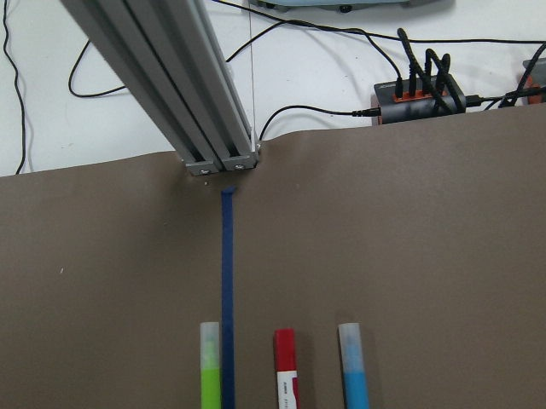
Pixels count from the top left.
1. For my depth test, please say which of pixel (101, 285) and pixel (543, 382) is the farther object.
Pixel (101, 285)
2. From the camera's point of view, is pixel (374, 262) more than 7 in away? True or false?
True
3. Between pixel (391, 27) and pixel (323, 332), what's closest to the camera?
Pixel (323, 332)
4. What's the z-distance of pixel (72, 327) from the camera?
Around 13.9 in
